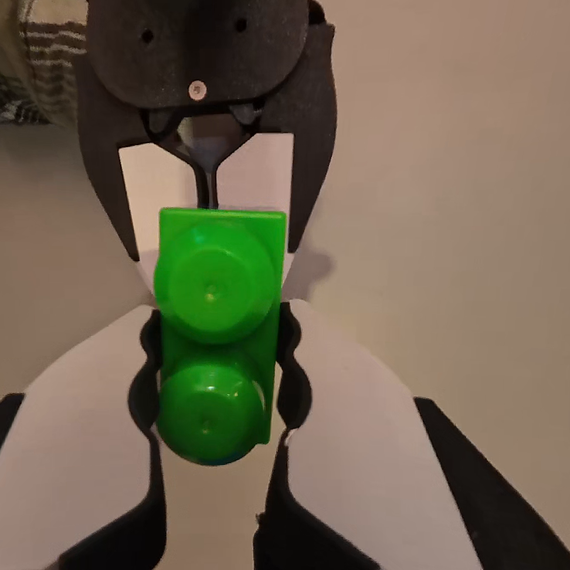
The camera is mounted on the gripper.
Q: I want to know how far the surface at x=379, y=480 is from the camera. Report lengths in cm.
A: 7.5 cm
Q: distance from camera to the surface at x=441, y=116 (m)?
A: 0.378 m
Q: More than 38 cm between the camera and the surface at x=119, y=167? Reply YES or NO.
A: NO
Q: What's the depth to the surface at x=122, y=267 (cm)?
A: 38.2 cm
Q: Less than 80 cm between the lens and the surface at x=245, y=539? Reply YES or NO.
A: YES
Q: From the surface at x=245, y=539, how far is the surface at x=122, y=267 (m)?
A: 0.262 m
